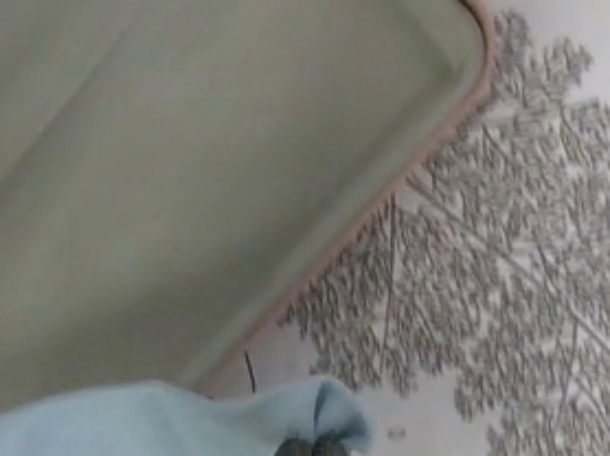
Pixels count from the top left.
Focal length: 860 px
dist pixel column 602, row 147 to pixel column 525, row 7, in metres? Digits only.
=> 0.034
Please report the distance between the lens and pixel column 7, row 77. Answer in metres. Digits only.
=> 0.197
How far is pixel column 216, row 64 from me, looking through this camera, in metres? Digits only.
=> 0.195
depth from camera for pixel column 95, row 454
Answer in metres. Digits only.
=> 0.150
Give the depth of pixel column 525, row 7 relative to the camera. Answer in metres. Digits only.
=> 0.187
Estimate depth: pixel column 413, row 231. Answer in metres. Digits only.
=> 0.191
